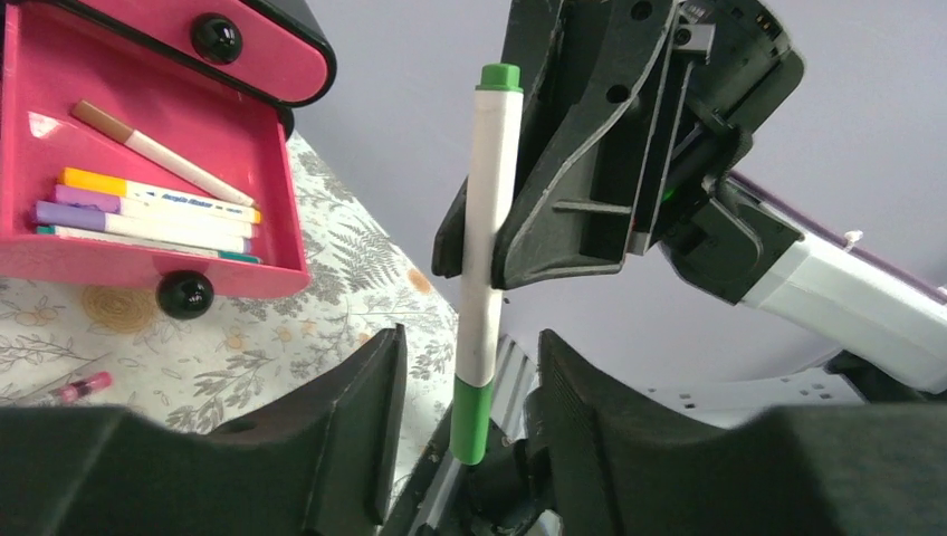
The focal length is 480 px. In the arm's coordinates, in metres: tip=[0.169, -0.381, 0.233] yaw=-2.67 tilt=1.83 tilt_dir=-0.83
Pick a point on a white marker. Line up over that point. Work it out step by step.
White marker: at (54, 214)
Where the gripper would land: (468, 333)
Error right in the picture ~ -0.152 m
Error up in the picture ~ 0.113 m
Picture right, in the arm's axes = (cos(yaw), sin(yaw)) = (cos(-2.67), sin(-2.67)) = (-0.891, -0.454)
Picture up, in the arm's axes = (-sin(yaw), cos(yaw)) = (0.454, -0.891)
Move = error right * picture right + error up * picture up = -0.152 * (-0.891, -0.454) + 0.113 * (0.454, -0.891) = (0.187, -0.032) m
Goal = tip + move = (0.169, -0.381) + (0.187, -0.032) = (0.356, -0.413) m
Length of the move = sqrt(0.187**2 + (-0.032)**2) = 0.190 m
Lined up to begin with (within 0.02 m)? 0.190 >= 0.02, so no
